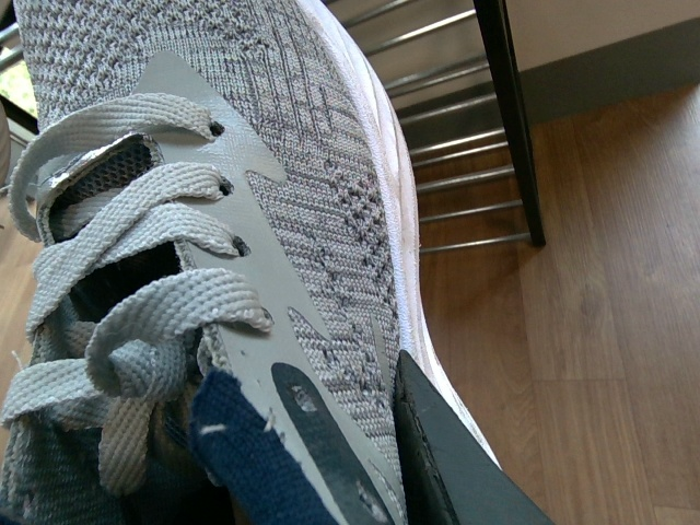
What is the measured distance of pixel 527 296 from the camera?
57.0 centimetres

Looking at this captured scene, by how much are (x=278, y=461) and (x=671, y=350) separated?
57.3 cm

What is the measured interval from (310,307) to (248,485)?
0.097 ft

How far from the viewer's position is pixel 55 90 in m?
0.096

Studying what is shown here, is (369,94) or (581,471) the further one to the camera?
(581,471)

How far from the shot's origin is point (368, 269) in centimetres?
9.2

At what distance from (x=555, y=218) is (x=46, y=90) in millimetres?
606

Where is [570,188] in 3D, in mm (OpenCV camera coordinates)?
(304, -109, 598)

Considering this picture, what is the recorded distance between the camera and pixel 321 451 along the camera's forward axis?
0.201 feet

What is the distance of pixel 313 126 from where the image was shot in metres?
0.098

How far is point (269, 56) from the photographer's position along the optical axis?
101 mm

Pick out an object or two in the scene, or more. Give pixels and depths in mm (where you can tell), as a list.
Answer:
- laced sneaker [305, 185]: 90 mm
- rack [505, 111]

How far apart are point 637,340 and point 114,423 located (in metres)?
0.573

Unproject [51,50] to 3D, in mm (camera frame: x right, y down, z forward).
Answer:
(-68, -50, 99)

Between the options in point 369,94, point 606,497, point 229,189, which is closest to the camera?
point 229,189

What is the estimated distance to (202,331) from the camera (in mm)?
61

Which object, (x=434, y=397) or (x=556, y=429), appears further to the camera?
(x=556, y=429)

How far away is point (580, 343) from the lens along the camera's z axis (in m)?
0.526
